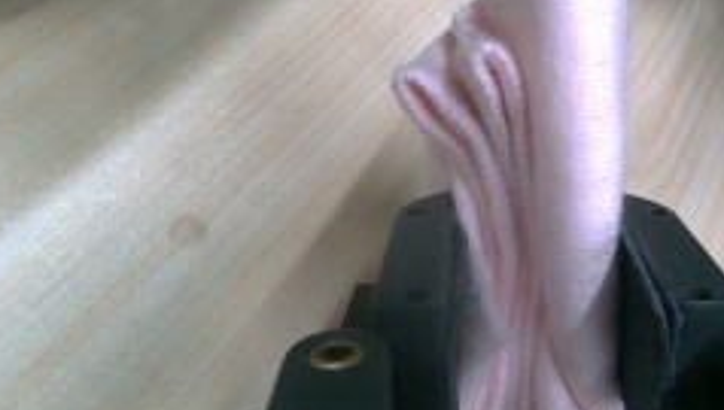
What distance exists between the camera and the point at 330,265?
13.2cm

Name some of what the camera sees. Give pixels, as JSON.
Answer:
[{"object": "folded pink cloth", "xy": [546, 192]}]

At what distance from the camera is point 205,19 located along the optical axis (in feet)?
0.442

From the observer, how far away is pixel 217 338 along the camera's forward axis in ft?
0.390

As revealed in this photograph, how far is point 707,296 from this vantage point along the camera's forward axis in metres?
0.061

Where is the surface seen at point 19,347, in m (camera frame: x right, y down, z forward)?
(-0.050, 0.021, 0.106)

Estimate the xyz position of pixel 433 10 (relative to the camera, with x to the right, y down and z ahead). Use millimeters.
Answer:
(18, -49, 164)

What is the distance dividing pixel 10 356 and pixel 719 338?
97 mm

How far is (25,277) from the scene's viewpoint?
109 mm

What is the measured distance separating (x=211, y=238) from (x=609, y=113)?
7.7 centimetres

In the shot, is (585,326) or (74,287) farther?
(74,287)

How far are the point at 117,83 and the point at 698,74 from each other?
7.31 inches

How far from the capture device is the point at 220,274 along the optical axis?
122 mm

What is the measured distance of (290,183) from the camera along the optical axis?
13.3 cm

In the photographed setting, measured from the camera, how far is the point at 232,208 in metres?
0.127

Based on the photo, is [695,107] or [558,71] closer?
[558,71]

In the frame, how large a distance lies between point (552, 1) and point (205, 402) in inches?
3.34
